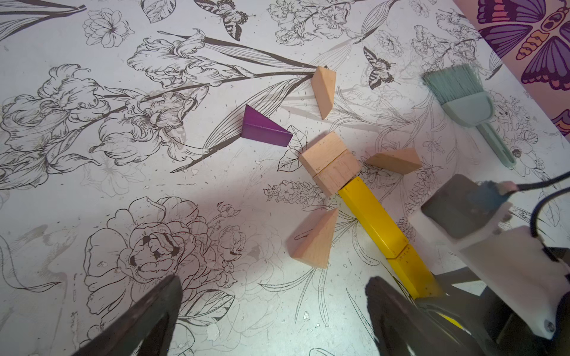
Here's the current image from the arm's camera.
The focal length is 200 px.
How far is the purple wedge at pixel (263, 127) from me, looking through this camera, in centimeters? Approximately 22.4 cm.
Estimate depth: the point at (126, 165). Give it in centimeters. Approximately 20.7 cm.
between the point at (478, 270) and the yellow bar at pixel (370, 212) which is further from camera The yellow bar at pixel (370, 212).
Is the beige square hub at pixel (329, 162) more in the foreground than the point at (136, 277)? No.
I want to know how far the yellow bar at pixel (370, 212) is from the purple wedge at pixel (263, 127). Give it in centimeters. Approximately 15.6 cm.
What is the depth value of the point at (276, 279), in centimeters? Approximately 20.2 cm.
